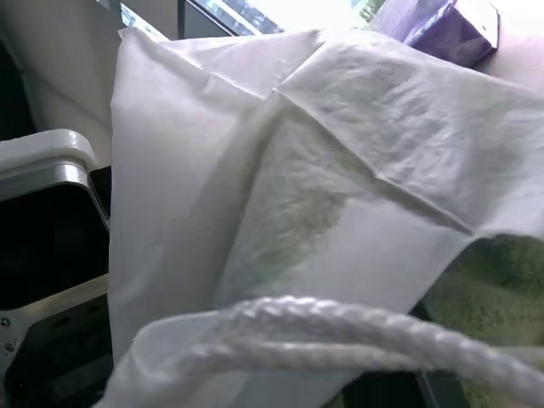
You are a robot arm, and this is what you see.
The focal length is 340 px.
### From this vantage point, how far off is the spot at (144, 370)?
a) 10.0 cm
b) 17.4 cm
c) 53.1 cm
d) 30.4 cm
a

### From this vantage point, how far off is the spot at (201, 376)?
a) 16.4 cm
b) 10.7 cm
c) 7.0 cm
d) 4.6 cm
b

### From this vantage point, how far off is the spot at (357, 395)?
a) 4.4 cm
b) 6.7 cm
b

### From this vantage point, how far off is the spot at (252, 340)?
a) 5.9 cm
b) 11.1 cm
b

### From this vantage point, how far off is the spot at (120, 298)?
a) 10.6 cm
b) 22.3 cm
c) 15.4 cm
c

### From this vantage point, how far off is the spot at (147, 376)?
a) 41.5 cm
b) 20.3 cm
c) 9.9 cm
c

